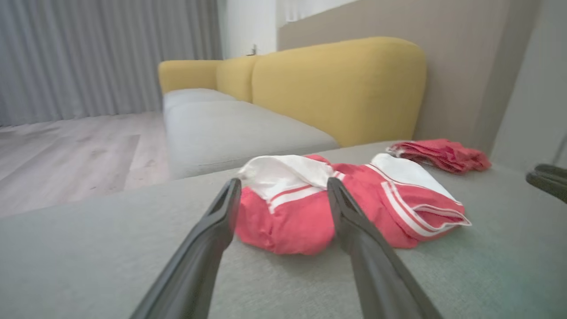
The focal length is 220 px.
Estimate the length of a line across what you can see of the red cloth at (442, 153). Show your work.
Physical size ~ 18.7 cm
Opposite edges: (402, 142), (489, 167)
Size in pixels = sqrt((489 - 402)**2 + (167 - 142)**2) = 91 px
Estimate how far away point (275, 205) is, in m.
0.220
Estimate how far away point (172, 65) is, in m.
2.375
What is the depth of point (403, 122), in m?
0.800
